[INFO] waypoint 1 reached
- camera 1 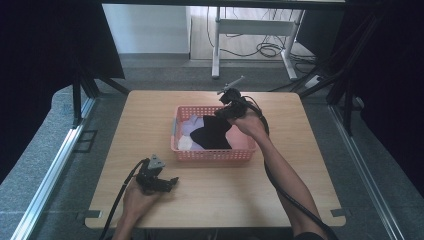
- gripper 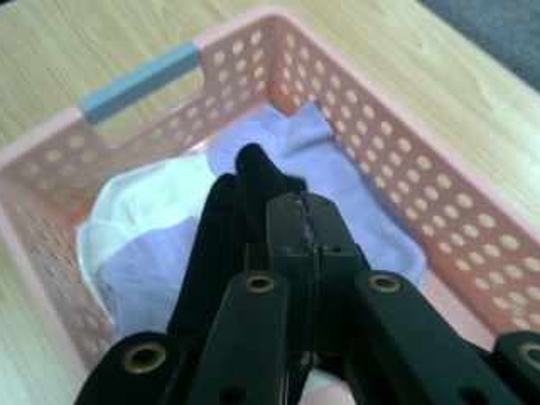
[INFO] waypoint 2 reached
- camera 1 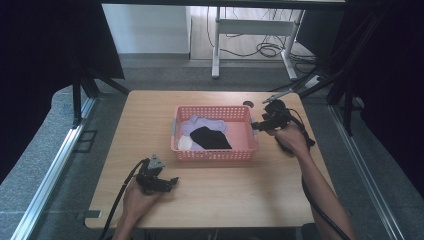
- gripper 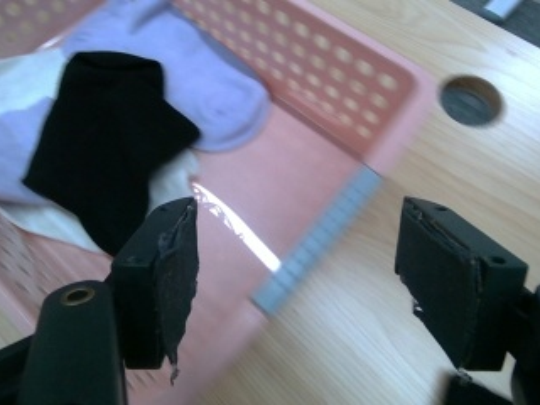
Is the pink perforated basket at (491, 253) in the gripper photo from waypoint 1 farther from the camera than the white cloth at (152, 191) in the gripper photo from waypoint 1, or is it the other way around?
white cloth

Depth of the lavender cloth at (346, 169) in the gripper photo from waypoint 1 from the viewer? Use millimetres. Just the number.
265

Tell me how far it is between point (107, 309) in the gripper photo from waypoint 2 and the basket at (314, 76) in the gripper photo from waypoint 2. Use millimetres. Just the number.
212

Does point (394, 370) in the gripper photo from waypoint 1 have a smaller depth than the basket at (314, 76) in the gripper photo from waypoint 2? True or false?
True

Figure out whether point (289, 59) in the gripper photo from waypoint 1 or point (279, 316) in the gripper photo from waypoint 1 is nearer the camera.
point (279, 316) in the gripper photo from waypoint 1

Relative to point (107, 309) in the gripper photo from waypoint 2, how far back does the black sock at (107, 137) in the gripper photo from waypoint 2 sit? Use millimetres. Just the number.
182

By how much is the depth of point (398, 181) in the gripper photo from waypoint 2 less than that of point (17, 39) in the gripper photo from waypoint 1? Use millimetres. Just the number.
85

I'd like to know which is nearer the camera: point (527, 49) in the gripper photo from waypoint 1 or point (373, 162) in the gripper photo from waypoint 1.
point (373, 162) in the gripper photo from waypoint 1

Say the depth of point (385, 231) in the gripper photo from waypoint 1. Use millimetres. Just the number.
257

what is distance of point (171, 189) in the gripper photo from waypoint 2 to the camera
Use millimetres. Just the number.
243

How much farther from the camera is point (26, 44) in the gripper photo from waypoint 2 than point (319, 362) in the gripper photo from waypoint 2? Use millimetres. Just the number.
75

